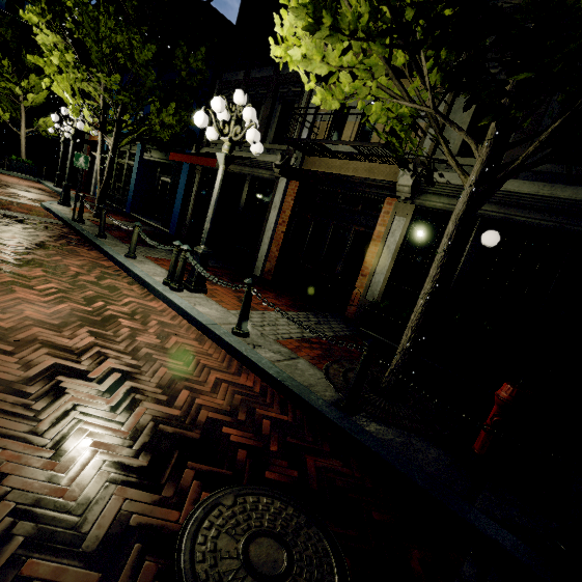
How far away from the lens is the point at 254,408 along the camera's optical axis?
340 centimetres

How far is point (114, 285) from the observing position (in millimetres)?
5859

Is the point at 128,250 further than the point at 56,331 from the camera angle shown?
Yes

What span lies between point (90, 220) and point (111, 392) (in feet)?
34.8

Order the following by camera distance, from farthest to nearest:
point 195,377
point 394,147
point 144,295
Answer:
point 394,147 > point 144,295 > point 195,377

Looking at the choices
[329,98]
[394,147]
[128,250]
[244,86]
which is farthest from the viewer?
[244,86]

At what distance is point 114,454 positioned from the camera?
2.27 m

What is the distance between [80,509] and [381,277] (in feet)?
23.9

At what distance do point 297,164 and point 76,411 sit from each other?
30.6 ft

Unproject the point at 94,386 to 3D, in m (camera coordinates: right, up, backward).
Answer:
(-1.79, -0.87, -2.95)

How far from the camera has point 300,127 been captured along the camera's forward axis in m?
10.3

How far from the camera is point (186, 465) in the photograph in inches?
93.9

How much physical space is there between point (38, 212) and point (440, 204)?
1184 centimetres

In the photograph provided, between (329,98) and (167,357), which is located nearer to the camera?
(167,357)

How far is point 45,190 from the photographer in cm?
1748

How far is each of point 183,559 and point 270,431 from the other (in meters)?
1.44

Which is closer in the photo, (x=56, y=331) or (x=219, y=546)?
(x=219, y=546)

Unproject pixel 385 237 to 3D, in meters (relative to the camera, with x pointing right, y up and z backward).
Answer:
(2.23, 1.27, -8.03)

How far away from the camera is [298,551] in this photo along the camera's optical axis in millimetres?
1980

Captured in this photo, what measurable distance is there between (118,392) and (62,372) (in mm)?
571

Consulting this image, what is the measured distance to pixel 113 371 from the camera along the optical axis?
3.27 metres

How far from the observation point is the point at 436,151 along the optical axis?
7603mm

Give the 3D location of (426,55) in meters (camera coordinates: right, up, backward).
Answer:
(1.96, 3.40, -5.03)
